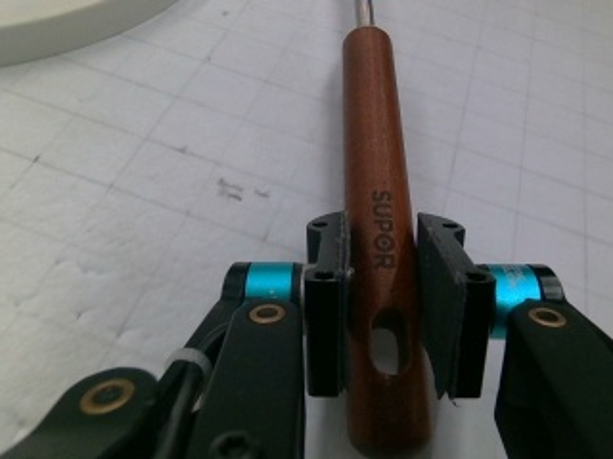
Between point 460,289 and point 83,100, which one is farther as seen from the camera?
point 83,100

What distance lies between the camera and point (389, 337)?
0.086m

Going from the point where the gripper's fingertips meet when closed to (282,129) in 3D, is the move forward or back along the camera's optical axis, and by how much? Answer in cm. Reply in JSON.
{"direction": "forward", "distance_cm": 2.8}

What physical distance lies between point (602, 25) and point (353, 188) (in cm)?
18.0

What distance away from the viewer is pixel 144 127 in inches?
5.35

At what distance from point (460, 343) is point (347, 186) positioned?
0.048 m

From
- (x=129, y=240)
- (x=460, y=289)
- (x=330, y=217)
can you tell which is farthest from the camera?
(x=129, y=240)

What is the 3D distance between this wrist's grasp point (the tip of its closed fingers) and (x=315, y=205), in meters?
0.026

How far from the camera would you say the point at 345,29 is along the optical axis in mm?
168

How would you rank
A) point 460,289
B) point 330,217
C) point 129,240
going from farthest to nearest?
1. point 129,240
2. point 330,217
3. point 460,289

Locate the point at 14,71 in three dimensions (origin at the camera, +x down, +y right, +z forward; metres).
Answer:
(-0.051, -0.094, 0.142)

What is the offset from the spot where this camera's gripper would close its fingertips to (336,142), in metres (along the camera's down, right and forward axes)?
(-0.037, -0.009, 0.027)

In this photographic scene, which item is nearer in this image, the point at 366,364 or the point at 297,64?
the point at 366,364

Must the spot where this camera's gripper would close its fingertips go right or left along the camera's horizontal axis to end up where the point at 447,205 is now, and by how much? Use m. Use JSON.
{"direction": "right", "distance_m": 0.026}

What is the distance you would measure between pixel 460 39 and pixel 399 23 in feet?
0.089

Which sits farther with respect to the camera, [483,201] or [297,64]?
[297,64]

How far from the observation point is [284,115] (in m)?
0.143

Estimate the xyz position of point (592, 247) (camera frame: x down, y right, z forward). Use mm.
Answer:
(6, 93, 128)

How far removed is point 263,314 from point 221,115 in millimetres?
90

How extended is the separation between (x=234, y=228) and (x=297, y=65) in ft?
0.234

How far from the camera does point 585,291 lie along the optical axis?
12.0 cm

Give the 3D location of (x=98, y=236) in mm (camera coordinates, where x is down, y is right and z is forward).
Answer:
(2, -56, 117)

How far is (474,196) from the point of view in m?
0.134

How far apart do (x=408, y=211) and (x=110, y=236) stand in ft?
0.264

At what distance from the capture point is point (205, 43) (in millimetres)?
157

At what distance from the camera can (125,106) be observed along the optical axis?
0.458 feet

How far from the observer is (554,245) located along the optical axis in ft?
0.415
